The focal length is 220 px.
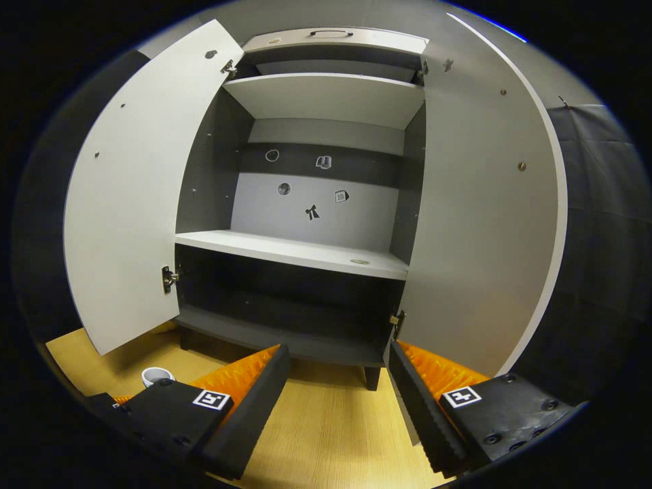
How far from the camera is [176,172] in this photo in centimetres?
33.4

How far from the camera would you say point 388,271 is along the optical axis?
35.3cm

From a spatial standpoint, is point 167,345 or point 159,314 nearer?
point 159,314

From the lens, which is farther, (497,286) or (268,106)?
(268,106)

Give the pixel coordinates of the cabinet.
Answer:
[308,252]

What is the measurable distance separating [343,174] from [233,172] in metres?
0.328

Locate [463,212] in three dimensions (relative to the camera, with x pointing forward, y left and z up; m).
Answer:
(0.208, -0.156, 0.042)

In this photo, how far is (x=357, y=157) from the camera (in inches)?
22.63

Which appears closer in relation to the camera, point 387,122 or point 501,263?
point 501,263

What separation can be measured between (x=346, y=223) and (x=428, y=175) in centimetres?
31.4

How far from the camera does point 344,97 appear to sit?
43.2 cm

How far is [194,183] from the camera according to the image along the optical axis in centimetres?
41.3

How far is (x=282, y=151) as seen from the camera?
0.587m

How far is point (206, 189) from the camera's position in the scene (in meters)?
0.468

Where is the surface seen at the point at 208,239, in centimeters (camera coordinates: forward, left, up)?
(39.4, 24.0, 1.3)

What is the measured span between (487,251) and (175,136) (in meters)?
0.523

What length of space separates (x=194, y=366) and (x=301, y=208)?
1.875 feet

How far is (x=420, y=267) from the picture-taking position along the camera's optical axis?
1.030ft
